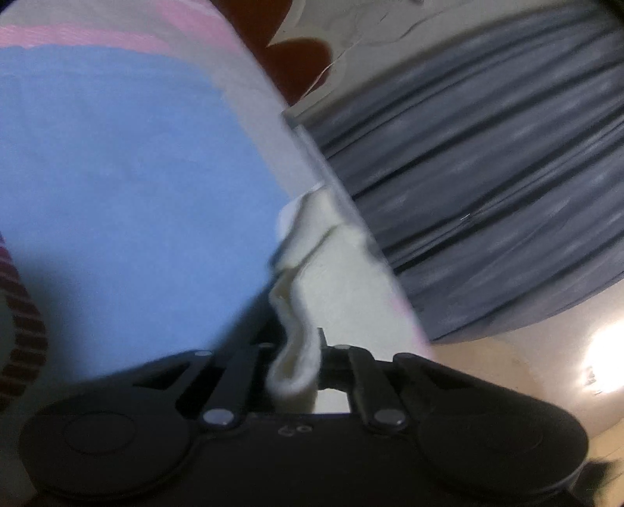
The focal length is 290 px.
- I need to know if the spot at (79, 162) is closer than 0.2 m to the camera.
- Yep
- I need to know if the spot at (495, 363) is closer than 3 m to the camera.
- Yep
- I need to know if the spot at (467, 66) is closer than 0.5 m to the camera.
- Nope
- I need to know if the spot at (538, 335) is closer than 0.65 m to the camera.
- Nope
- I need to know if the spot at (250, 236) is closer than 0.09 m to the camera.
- Nope
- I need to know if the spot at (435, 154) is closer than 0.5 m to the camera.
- Nope
